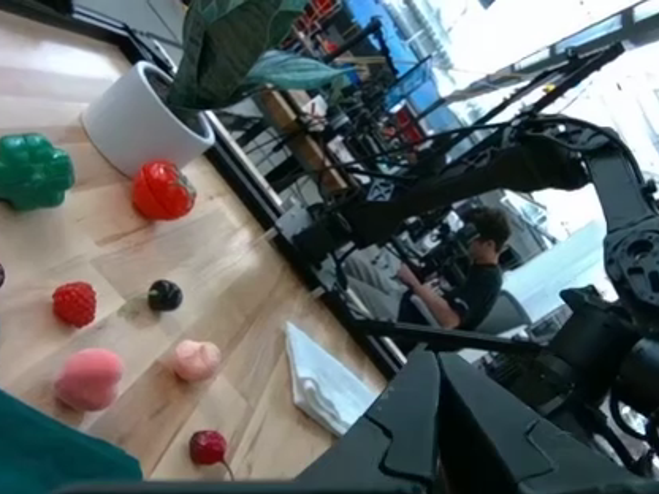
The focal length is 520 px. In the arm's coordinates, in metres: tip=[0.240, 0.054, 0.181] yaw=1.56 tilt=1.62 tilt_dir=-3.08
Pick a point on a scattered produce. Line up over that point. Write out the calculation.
Scattered produce: pixel (89, 380)
Where the gripper would land: below the image
Offset right in the image ~ -0.047 m
Offset up in the image ~ 0.149 m
Image right, in the arm's axes = (cos(yaw), sin(yaw)) = (cos(1.56), sin(1.56)) = (0.011, 1.000)
Image up, in the arm's axes = (-sin(yaw), cos(yaw)) = (-1.000, 0.011)
Move = offset right * image right + offset up * image up = -0.047 * (0.011, 1.000) + 0.149 * (-1.000, 0.011) = (-0.150, -0.045) m
Target = tip + move = (0.240, 0.054) + (-0.150, -0.045) = (0.090, 0.009) m
Length of the move = sqrt((-0.150)**2 + (-0.045)**2) = 0.157 m
Lined up before the move (within 0.02 m)? 0.157 >= 0.02, so no
